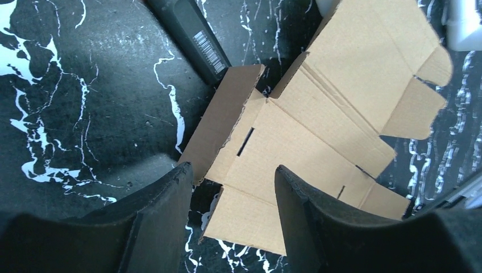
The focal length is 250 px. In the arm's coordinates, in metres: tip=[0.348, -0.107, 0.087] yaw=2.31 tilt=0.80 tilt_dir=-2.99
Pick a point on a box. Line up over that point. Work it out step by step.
Box: at (350, 96)
Where the gripper would land: (193, 142)
Error right in the picture ~ 0.177 m
Error up in the picture ~ 0.034 m
Picture right, in the arm's axes = (cos(yaw), sin(yaw)) = (cos(2.31), sin(2.31)) = (-0.674, 0.739)
Picture up, in the arm's axes = (-sin(yaw), cos(yaw)) = (-0.739, -0.674)
Move = error right * picture right + error up * picture up = 0.177 * (-0.674, 0.739) + 0.034 * (-0.739, -0.674) = (-0.144, 0.108) m
Target = tip + move = (0.348, -0.107) + (-0.144, 0.108) = (0.204, 0.001) m
Length of the move = sqrt((-0.144)**2 + 0.108**2) = 0.180 m
Already lined up (within 0.02 m)? 0.180 >= 0.02, so no
